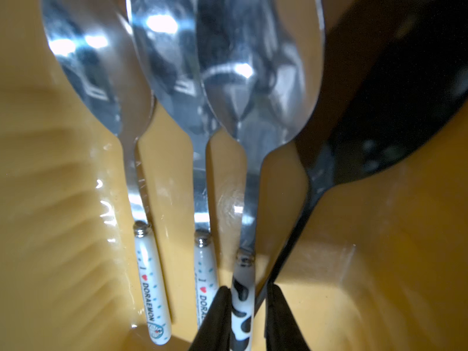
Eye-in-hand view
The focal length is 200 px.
How far away does the plain steel spoon at pixel x=162, y=20 sit from the point where this was shot? 60 millimeters.
What's the planar correction from the current tool axis to the plain steel spoon at pixel x=162, y=20? Left 26 millimeters, up 102 millimeters.
